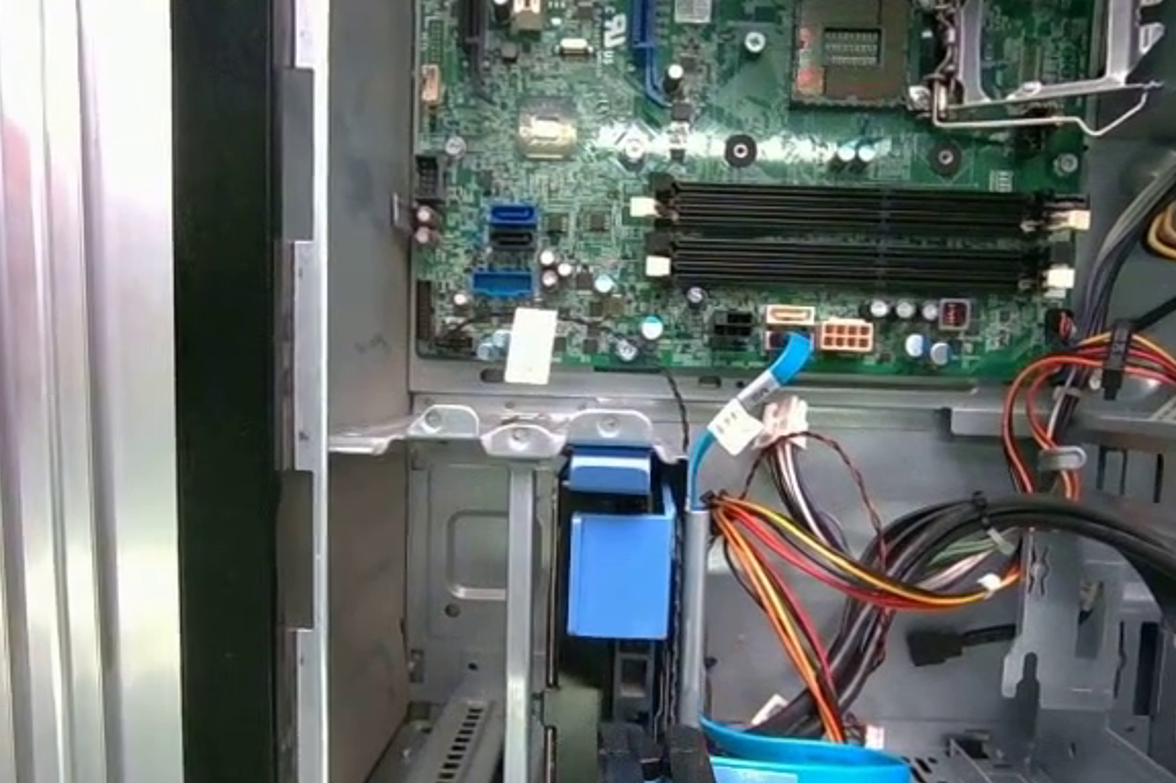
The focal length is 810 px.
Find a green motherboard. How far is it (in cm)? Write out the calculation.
Position in the image: (673, 150)
Edges: (418, 148), (1080, 165)
Apparent size = √((1080 − 418)² + (165 − 148)²) = 662 px
Actual size ≈ 24.2 cm
Distance = focal length × actual size ÷ apparent size = 810 × 24.2 ÷ 662 = 29.6 cm
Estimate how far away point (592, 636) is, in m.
0.17
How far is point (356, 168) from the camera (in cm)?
24.3
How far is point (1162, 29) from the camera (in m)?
0.26
